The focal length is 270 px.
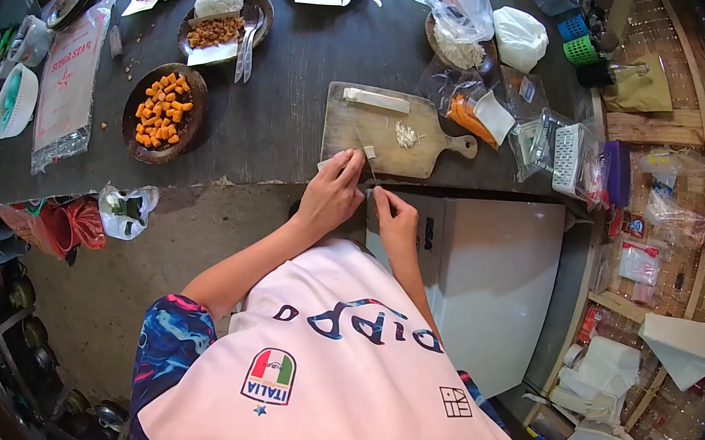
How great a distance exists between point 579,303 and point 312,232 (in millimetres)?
1027

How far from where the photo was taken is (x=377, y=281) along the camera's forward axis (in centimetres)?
39.4

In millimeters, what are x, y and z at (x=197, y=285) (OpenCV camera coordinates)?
(-243, 103, 362)

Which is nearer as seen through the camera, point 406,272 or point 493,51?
point 406,272

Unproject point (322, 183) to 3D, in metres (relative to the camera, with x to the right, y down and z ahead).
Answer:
(-0.048, -0.059, 0.425)

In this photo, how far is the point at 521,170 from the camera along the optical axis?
55.9 centimetres

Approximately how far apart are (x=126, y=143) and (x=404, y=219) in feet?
1.74

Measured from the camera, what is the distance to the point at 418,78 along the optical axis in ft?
1.56

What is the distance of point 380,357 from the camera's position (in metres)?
0.24

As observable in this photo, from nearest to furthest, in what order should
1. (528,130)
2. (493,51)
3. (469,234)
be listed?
(493,51), (528,130), (469,234)

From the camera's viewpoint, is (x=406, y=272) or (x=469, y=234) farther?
(x=469, y=234)

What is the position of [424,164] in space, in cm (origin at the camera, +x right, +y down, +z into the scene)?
(13.8, -10.7, 49.3)

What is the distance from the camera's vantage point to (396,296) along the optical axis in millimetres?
377

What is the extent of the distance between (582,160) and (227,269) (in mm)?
851

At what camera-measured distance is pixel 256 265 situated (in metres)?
0.40

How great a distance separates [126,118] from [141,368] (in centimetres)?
44.8

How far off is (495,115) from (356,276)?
1.539ft

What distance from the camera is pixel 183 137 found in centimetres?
38.5

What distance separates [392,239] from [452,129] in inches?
10.86

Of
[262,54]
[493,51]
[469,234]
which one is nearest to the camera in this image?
[262,54]

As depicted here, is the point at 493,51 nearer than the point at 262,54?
No

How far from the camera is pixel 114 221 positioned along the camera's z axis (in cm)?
84.6

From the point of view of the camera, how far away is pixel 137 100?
0.35 metres
